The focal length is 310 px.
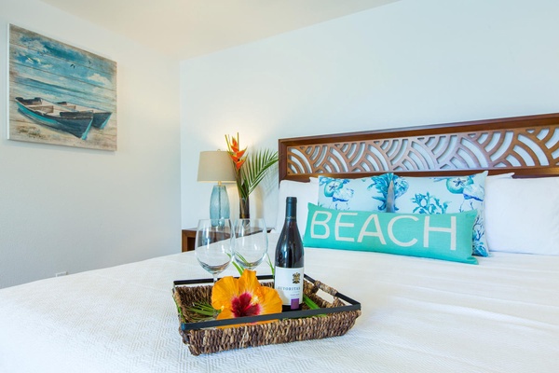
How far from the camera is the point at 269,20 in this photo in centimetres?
246

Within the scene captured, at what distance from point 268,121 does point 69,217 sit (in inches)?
68.9

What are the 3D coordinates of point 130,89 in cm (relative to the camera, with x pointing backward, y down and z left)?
(-277, -87, 133)

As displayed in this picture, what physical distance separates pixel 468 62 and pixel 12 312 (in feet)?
8.38

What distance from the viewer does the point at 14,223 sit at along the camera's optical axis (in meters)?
2.03

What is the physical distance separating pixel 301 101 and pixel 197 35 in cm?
110

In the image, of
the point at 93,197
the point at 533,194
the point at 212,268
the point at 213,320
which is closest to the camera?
the point at 213,320

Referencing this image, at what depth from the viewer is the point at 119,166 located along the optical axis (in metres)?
2.66

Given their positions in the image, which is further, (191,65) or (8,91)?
(191,65)

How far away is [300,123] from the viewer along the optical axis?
264 centimetres

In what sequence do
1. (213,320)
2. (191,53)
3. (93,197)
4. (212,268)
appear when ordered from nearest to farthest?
1. (213,320)
2. (212,268)
3. (93,197)
4. (191,53)

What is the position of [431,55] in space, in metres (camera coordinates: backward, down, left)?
(-2.14, -0.90, -1.05)

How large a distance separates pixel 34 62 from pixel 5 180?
0.82 m

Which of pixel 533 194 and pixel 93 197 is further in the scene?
pixel 93 197

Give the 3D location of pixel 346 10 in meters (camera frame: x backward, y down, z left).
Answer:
(-2.35, -1.33, -0.50)

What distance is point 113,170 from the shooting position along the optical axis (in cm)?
261

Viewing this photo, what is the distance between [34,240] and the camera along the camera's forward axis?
2129mm

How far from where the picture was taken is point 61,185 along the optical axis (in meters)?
2.27

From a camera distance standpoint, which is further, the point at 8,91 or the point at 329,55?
the point at 329,55

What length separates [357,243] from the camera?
5.11 ft

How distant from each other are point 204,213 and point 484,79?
8.38ft

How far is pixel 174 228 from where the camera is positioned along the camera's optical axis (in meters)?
3.23

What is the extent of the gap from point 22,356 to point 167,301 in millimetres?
310
